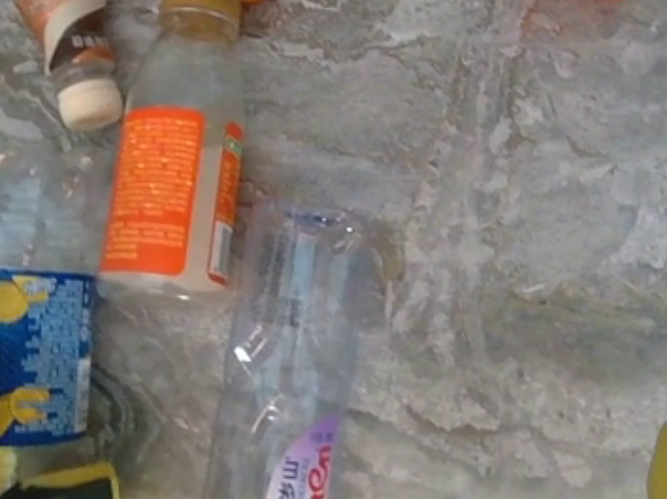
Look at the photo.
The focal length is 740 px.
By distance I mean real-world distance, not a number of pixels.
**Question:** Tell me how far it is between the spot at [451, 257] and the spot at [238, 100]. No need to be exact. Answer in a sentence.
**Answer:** As the crow flies, the spot at [451, 257] to the spot at [238, 100] is 0.13 m.

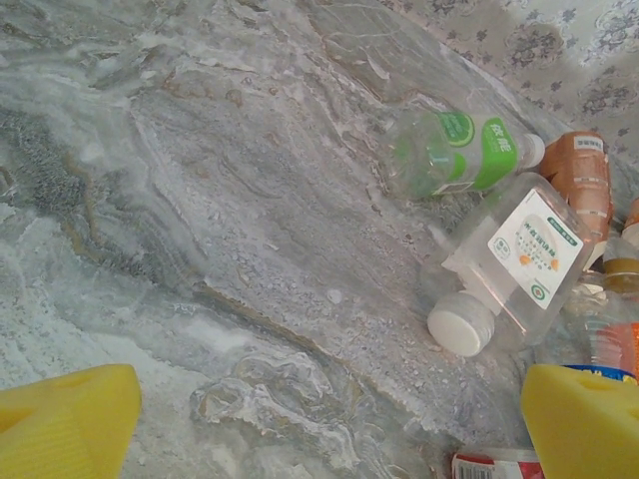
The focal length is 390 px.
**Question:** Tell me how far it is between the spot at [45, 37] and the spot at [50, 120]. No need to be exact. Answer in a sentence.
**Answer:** As the crow flies, the spot at [45, 37] to the spot at [50, 120] is 0.07 m.

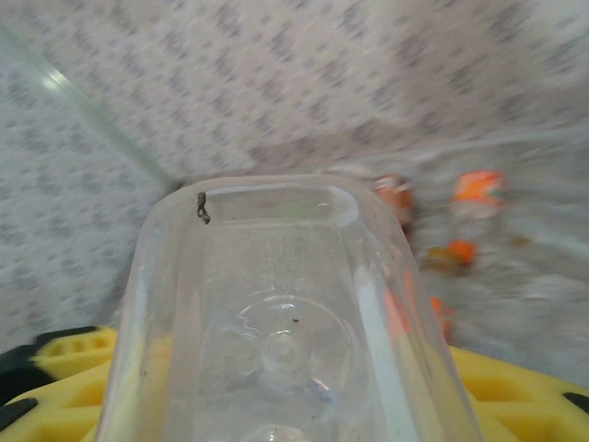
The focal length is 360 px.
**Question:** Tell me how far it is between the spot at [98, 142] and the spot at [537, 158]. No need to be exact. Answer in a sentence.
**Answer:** As the crow flies, the spot at [98, 142] to the spot at [537, 158] is 0.84 m.

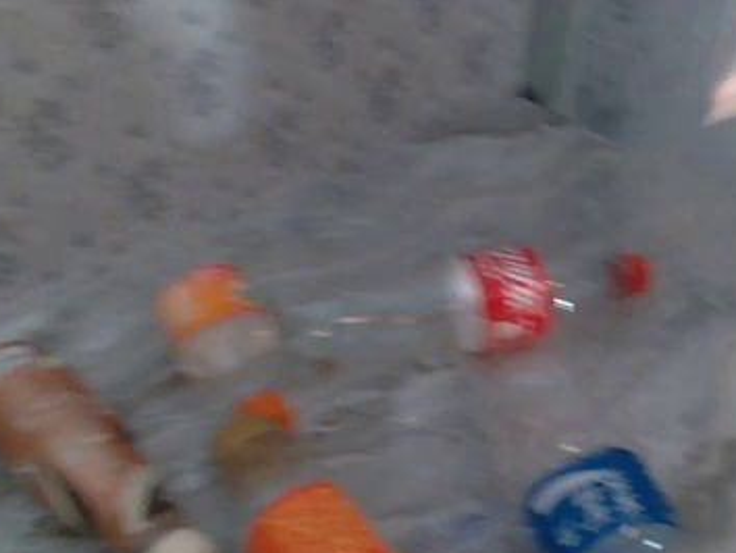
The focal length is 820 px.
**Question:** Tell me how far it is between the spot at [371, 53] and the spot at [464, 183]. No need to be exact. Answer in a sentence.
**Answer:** As the crow flies, the spot at [371, 53] to the spot at [464, 183] is 0.13 m.

